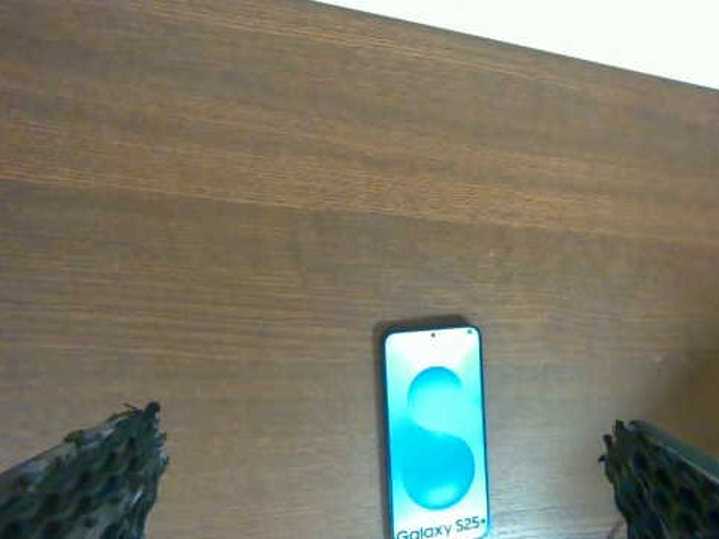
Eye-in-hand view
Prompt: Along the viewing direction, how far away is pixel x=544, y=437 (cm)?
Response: 37.5

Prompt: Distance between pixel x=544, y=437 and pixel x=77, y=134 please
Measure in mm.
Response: 393

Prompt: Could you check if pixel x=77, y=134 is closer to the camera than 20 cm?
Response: No.

